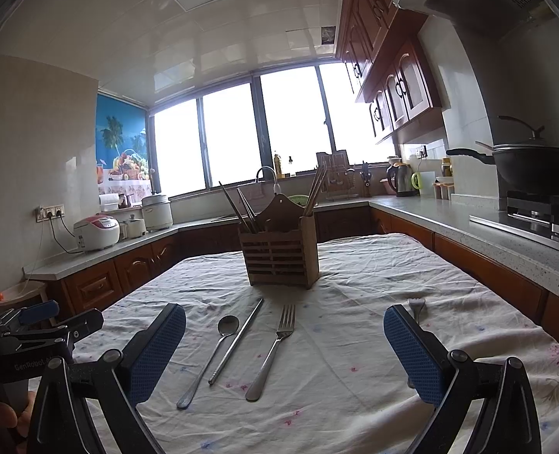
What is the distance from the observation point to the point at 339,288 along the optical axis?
16.47 inches

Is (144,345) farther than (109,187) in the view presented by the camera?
No

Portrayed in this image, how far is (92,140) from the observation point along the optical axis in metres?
1.444

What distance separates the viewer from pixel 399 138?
1787 mm

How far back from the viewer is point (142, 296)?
0.507m

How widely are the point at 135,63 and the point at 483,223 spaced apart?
8.202ft

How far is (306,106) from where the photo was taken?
2.219 m

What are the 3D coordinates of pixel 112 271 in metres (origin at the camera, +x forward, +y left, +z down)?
(1.059, 0.920, 0.232)

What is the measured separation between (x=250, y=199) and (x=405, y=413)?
2.157 m

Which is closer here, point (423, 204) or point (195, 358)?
point (195, 358)

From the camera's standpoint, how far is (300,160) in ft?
7.536

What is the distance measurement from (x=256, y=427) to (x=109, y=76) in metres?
2.552

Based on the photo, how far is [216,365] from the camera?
25.1 centimetres

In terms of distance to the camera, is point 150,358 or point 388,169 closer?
point 150,358

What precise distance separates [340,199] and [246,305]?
164.9 centimetres

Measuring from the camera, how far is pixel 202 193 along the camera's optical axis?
2.331 meters

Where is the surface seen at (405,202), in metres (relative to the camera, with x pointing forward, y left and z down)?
(1.154, -0.677, -0.136)

